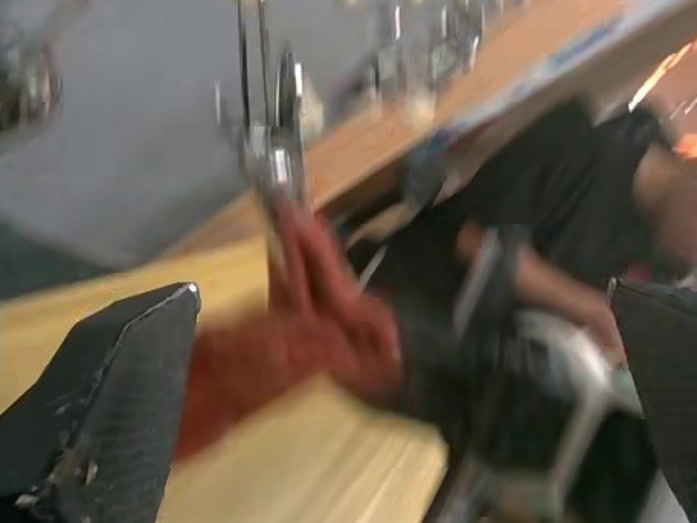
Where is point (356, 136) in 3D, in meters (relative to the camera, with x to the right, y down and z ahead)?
(0.005, -0.104, 0.494)

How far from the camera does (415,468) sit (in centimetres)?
54.2

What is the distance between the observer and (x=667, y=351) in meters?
0.089

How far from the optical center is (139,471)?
7.7cm

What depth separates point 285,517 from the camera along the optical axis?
0.392 metres

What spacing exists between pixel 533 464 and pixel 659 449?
0.082 m

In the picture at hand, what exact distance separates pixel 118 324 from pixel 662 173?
113.0cm

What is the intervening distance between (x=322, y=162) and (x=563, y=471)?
38.7 centimetres

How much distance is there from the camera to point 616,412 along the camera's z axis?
0.168 m

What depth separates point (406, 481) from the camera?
0.523 meters

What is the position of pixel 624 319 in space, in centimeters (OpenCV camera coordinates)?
(4.8, 1.0, 10.4)

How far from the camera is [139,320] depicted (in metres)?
0.080

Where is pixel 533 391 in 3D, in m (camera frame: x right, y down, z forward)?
(0.055, 0.039, 0.178)

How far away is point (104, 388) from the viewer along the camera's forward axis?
0.222 ft

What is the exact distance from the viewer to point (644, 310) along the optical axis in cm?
9.6

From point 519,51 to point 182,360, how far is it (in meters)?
0.411

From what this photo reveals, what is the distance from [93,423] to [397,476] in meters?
0.486

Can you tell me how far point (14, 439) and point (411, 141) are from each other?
1.486ft
